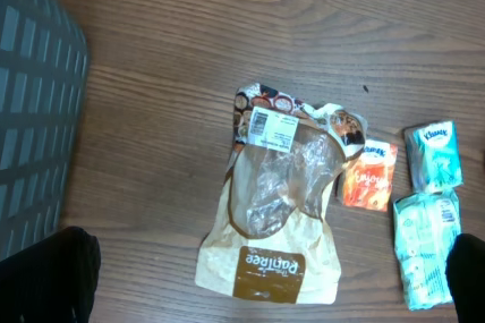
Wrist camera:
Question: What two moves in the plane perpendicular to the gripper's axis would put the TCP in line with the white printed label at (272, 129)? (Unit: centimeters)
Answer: right by 0.2 cm; down by 10.2 cm

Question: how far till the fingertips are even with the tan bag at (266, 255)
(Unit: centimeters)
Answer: 20.5 cm

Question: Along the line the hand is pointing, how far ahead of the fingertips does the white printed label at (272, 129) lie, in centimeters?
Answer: 26.3 cm

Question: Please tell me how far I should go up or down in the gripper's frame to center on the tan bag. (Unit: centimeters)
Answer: down by 21.7 cm

